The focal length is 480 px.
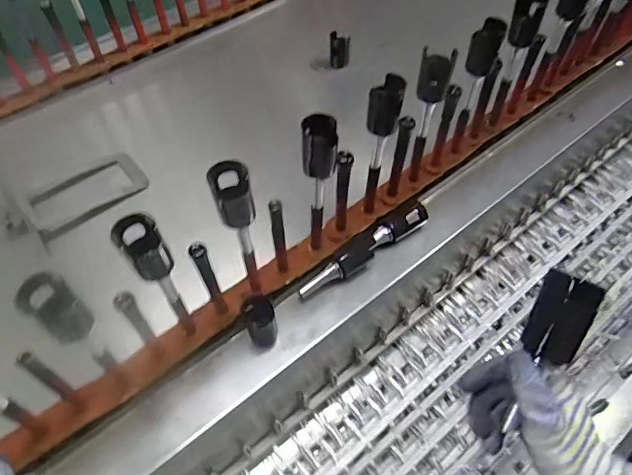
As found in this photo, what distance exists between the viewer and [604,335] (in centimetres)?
78.2

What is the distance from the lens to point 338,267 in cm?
67.6

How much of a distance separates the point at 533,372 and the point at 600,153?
830mm

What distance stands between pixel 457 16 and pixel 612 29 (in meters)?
0.320

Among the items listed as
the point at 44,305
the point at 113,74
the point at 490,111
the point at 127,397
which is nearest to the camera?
the point at 44,305

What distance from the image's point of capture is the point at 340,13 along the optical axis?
122.7cm

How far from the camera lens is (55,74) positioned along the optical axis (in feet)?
3.047

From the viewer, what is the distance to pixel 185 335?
2.033 feet

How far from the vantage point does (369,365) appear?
0.790 m

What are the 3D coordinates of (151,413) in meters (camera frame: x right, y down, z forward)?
(-0.249, 0.266, 0.714)

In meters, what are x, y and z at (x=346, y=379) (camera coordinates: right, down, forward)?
(0.047, 0.223, 0.751)

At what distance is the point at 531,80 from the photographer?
0.837 metres

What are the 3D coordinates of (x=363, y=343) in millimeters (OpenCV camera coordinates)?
(79, 177, 795)

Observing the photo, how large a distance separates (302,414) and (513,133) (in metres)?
0.612

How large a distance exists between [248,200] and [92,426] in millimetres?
347

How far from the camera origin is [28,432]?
0.529 m

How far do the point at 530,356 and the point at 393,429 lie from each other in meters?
0.388

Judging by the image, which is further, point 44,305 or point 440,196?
point 440,196

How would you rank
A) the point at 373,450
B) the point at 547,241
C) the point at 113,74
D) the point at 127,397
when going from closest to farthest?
1. the point at 127,397
2. the point at 373,450
3. the point at 547,241
4. the point at 113,74

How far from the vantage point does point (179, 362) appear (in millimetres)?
624

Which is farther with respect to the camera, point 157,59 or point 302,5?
point 302,5

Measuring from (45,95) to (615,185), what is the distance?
114.7 centimetres
